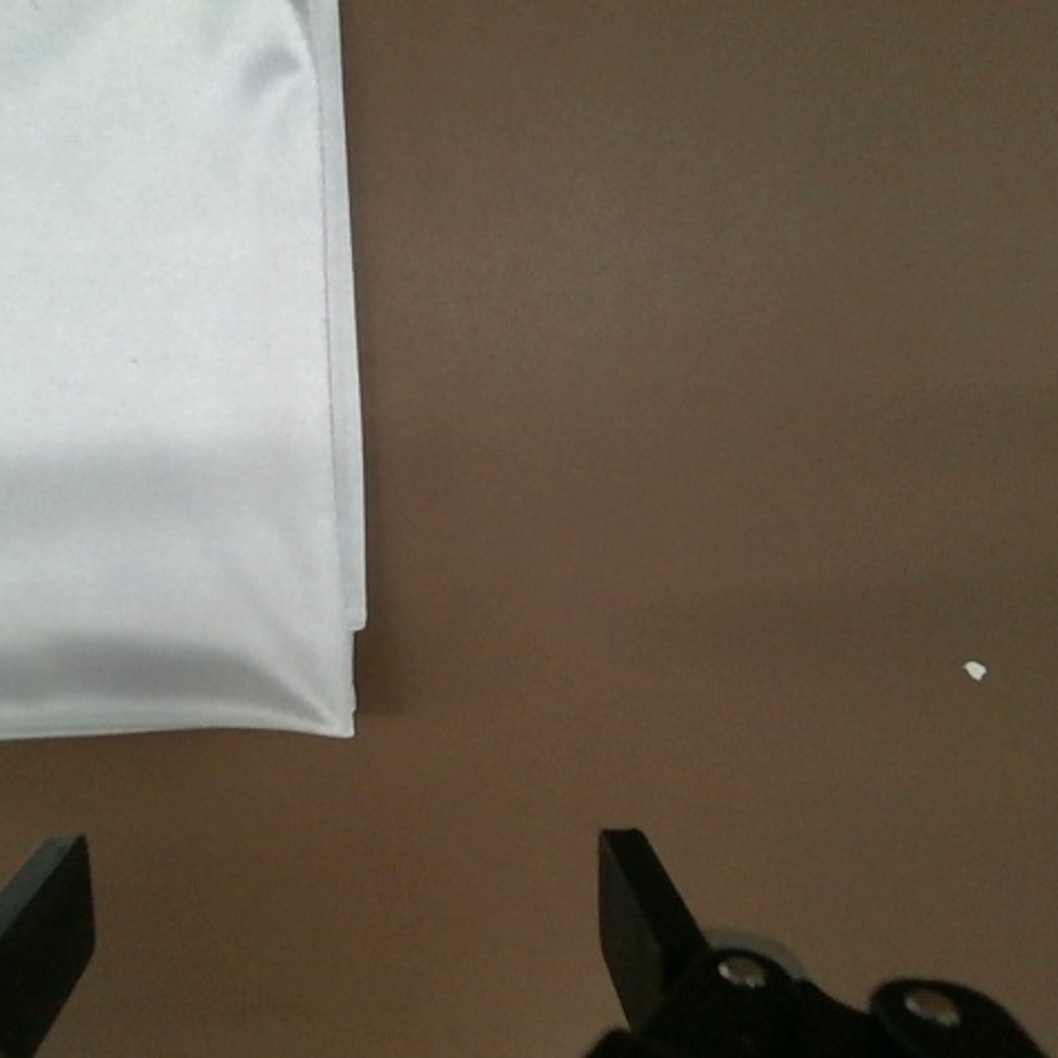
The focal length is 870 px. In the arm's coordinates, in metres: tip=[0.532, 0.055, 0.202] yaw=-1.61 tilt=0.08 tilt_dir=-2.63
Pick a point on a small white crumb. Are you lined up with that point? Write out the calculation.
Small white crumb: pixel (972, 671)
Going straight down, the gripper lands at: (354, 584)
Error right in the picture ≈ 0.278 m
Error up in the picture ≈ -0.048 m
Picture right, in the arm's axes = (cos(yaw), sin(yaw)) = (cos(-1.61), sin(-1.61)) = (-0.039, -0.999)
Picture up, in the arm's axes = (-sin(yaw), cos(yaw)) = (0.999, -0.039)
Move = error right × picture right + error up × picture up = 0.278 × (-0.039, -0.999) + (-0.048) × (0.999, -0.039) = (-0.059, -0.276) m
New position = tip + move = (0.532, 0.055) + (-0.059, -0.276) = (0.473, -0.221) m
Distance to move = √((-0.059)² + (-0.276)²) = 0.282 m
Lined up (within 0.02 m)? 0.282 ≥ 0.02, so no
